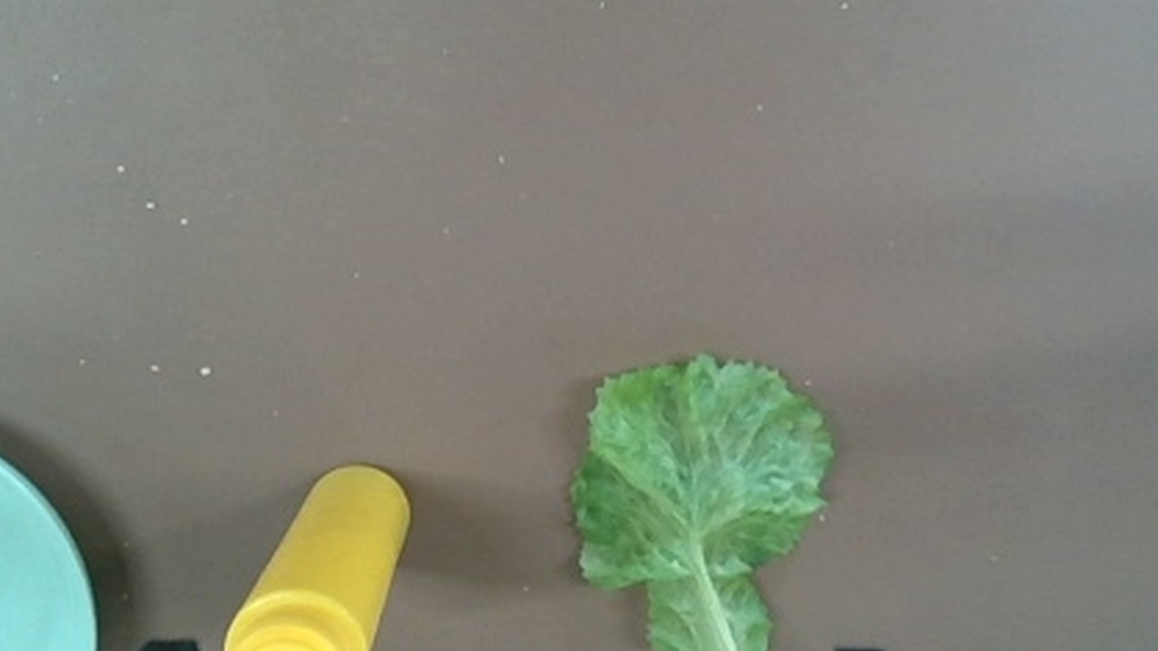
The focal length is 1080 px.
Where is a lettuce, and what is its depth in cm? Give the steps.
Pixel: (696, 494)
Endpoints: (574, 516), (781, 554)
Span in the image = sqrt((781 - 574)**2 + (554 - 516)**2) = 210 px
Actual span ~ 9.7 cm
Distance = focal length * actual span / span in the image = 1080 * 9.7 / 210 = 49.9 cm
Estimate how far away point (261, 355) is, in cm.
48.0
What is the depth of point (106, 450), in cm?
48.7
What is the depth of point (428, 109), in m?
0.461
